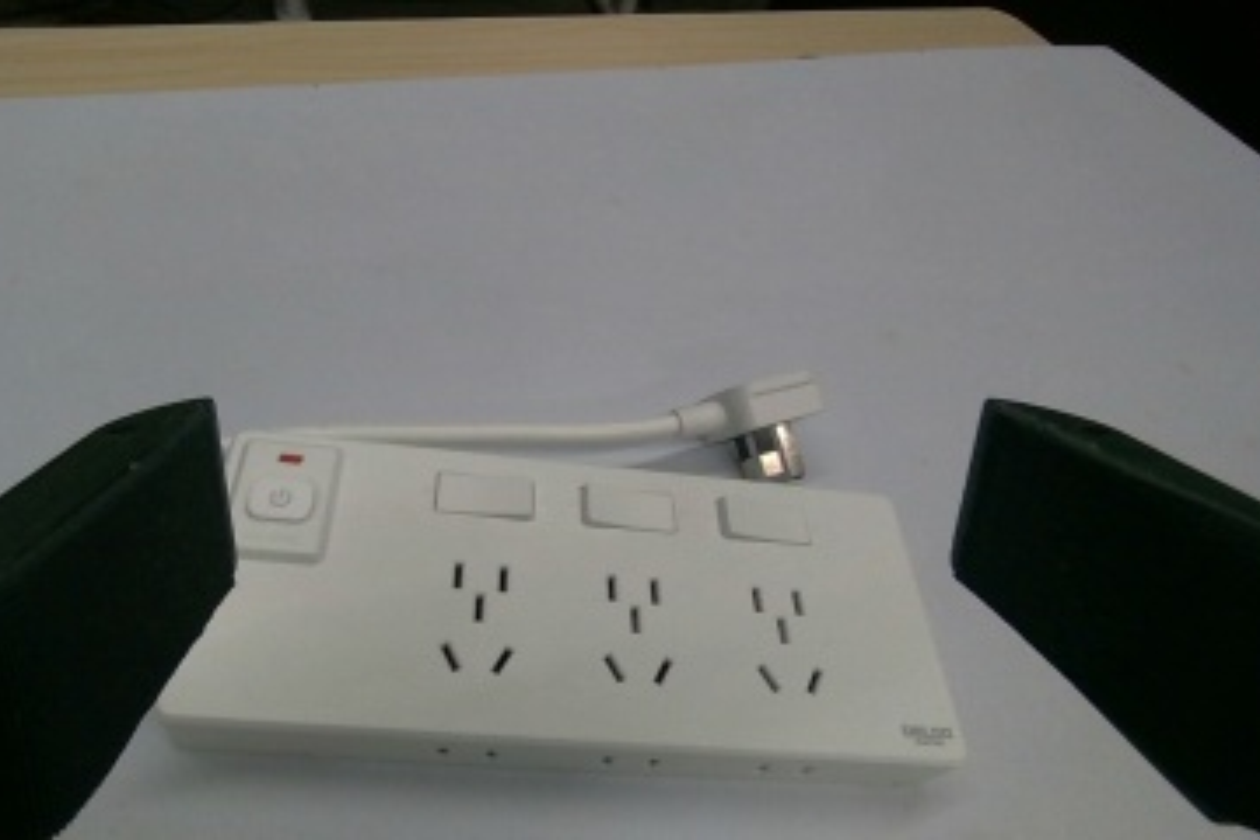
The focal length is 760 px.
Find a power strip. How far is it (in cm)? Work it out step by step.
Location: (495, 610)
Endpoints: (559, 769), (578, 465)
Apparent size = √((578 - 559)² + (769 - 465)²) = 305 px
True size ≈ 8.7 cm
Distance = focal length × true size / apparent size = 760 × 8.7 / 305 = 21.7 cm
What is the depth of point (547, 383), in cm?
29.2
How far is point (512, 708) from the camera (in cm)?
19.4
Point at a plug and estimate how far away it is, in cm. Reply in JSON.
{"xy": [747, 414], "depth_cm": 25.8}
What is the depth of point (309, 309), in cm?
29.3
